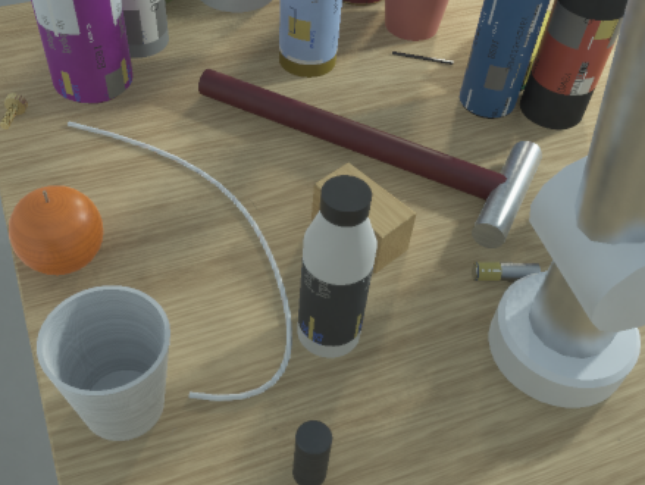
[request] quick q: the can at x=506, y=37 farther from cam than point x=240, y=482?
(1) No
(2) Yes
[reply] (2) Yes
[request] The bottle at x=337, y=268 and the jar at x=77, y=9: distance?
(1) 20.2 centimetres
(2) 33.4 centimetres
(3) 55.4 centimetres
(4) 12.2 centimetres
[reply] (2) 33.4 centimetres
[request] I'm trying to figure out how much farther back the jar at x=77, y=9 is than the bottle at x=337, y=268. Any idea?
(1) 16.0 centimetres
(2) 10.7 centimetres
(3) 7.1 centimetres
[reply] (1) 16.0 centimetres
